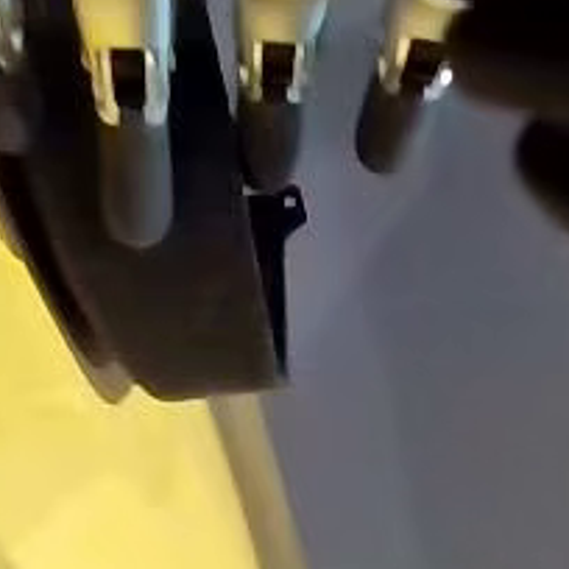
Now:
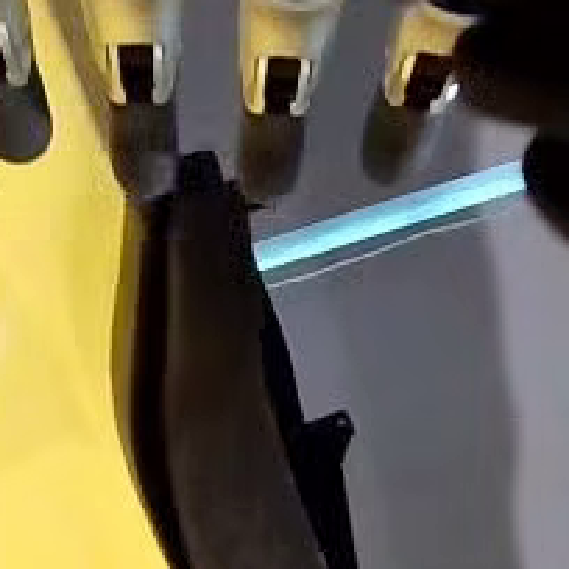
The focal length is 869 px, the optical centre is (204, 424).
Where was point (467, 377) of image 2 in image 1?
out of view
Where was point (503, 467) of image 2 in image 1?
out of view
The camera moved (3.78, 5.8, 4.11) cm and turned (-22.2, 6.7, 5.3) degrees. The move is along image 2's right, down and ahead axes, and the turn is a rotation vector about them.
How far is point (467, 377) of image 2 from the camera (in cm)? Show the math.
Same point in image 1: out of view, so can't triangulate
Depth by eye ≈ 99.4 cm
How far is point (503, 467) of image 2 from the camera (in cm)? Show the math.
Same point in image 1: out of view, so can't triangulate
Depth by eye ≈ 110.2 cm
